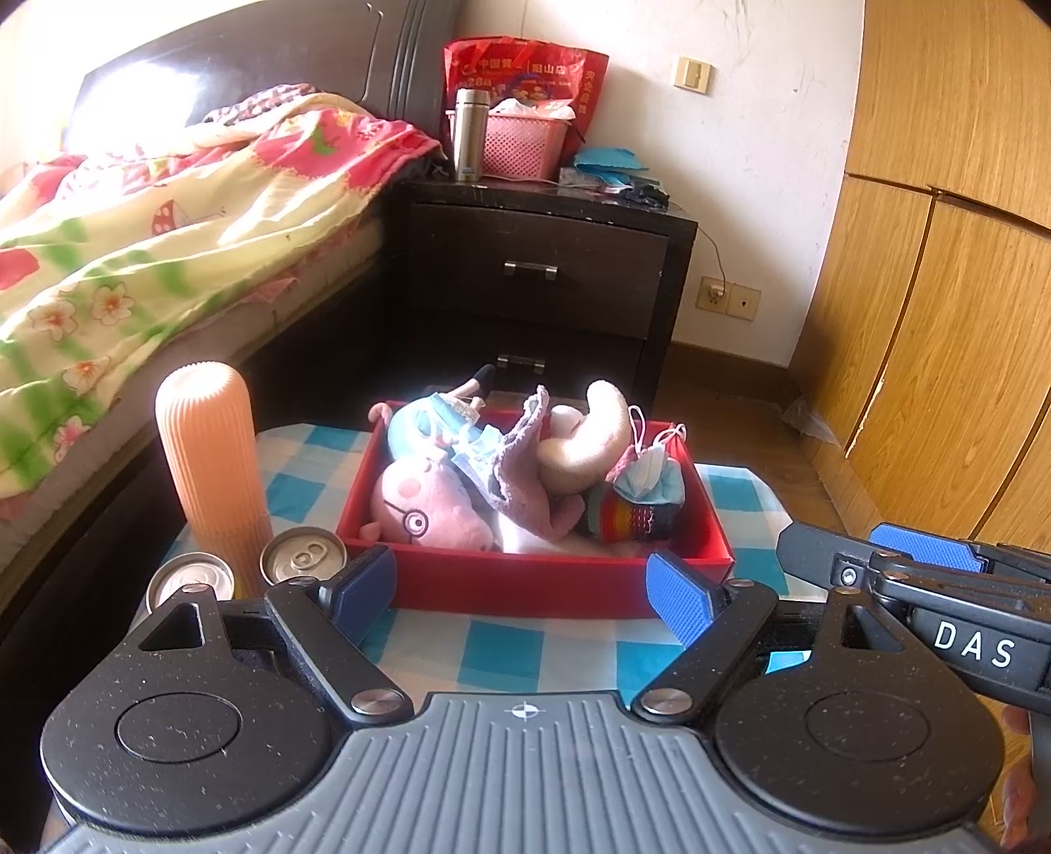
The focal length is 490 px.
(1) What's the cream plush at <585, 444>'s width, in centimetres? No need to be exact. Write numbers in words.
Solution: seven centimetres
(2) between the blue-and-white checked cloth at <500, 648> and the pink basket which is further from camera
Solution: the pink basket
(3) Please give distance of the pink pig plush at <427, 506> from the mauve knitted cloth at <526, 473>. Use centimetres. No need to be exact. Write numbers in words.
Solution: eight centimetres
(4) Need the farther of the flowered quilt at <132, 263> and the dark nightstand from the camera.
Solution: the dark nightstand
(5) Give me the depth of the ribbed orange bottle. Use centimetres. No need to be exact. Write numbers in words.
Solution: twenty-three centimetres
